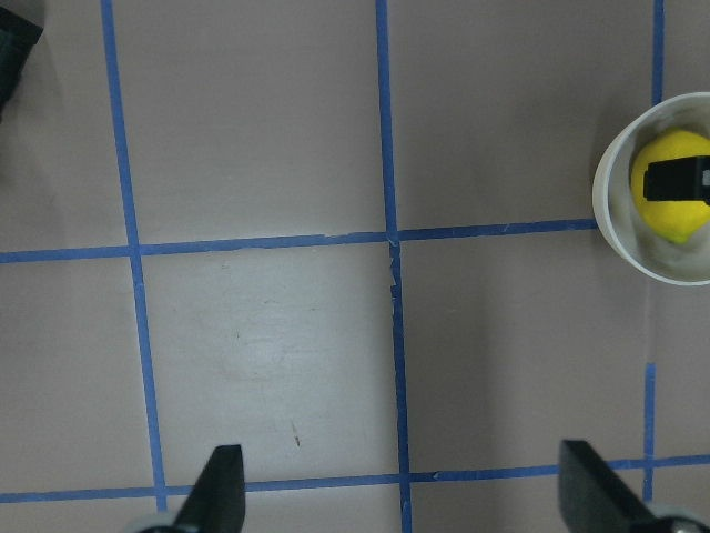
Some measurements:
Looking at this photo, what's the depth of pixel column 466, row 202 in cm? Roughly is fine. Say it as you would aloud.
Forty-seven centimetres.

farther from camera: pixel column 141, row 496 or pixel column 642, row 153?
Pixel column 141, row 496.

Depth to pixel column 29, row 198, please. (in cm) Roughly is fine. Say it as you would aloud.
Forty-seven centimetres.

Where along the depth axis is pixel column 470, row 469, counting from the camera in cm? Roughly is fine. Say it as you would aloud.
Fifty-one centimetres.

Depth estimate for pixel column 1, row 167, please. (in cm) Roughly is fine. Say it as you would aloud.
Forty-seven centimetres.

